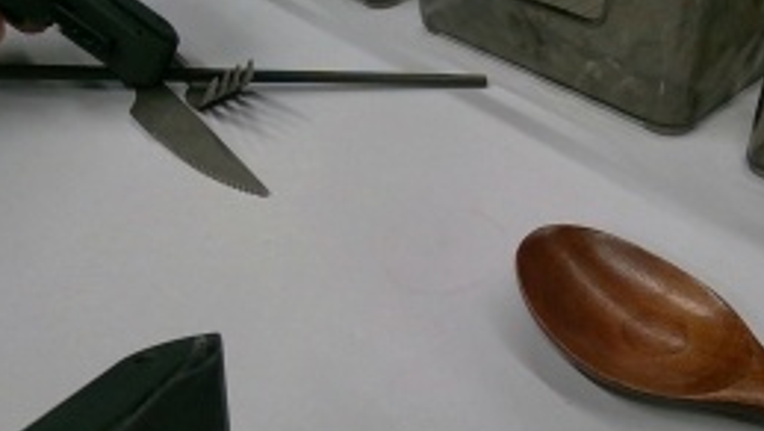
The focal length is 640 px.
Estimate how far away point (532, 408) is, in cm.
15.8
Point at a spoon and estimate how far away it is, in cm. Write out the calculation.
Pixel: (635, 320)
Edge pixels: (656, 397), (709, 291)
Apparent size = sqrt((709 - 656)^2 + (397 - 291)^2) = 119 px
True size ≈ 2.9 cm
Depth = focal length * true size / apparent size = 640 * 2.9 / 119 = 15.6 cm
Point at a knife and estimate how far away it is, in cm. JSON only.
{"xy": [163, 113], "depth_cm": 27.5}
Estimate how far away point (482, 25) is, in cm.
27.1
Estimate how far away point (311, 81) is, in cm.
27.9
